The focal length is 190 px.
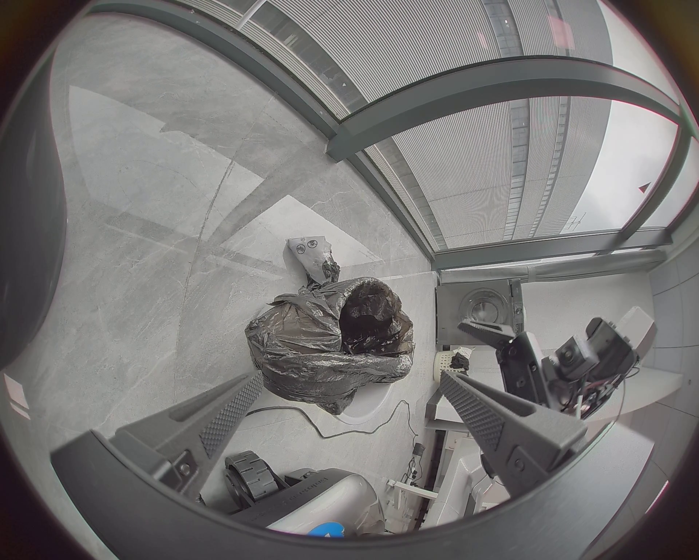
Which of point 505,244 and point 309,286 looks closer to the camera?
point 309,286

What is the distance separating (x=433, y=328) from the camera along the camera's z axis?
5.478 feet

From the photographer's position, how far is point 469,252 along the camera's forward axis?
61.60 inches

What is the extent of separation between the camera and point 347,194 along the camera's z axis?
0.697m

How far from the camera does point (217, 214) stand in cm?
31.9

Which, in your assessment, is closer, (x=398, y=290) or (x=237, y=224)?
(x=237, y=224)

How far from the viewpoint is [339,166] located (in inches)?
26.60

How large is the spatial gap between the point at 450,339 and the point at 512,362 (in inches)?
70.90

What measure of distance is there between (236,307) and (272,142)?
0.443 m

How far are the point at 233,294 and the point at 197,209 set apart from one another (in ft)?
0.588

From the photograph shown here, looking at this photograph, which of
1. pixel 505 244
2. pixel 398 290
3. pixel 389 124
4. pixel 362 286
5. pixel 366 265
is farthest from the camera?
pixel 505 244

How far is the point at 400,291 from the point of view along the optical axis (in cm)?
103.8

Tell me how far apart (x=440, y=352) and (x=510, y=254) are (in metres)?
1.128

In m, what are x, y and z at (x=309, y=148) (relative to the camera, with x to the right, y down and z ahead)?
(-0.131, -0.441, 0.545)

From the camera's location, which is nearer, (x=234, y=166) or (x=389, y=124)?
(x=234, y=166)

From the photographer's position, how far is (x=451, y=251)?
5.474ft

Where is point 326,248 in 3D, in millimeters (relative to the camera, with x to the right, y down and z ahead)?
(-55, -78, 453)

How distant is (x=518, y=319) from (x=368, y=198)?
1.604 metres

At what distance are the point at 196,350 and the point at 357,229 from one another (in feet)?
2.109

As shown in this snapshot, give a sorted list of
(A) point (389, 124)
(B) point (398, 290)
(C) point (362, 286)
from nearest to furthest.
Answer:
(C) point (362, 286) → (A) point (389, 124) → (B) point (398, 290)

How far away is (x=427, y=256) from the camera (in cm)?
166.0

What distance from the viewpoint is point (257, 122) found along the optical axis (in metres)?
0.387

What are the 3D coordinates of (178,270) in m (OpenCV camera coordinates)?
(-0.295, -0.017, 0.256)
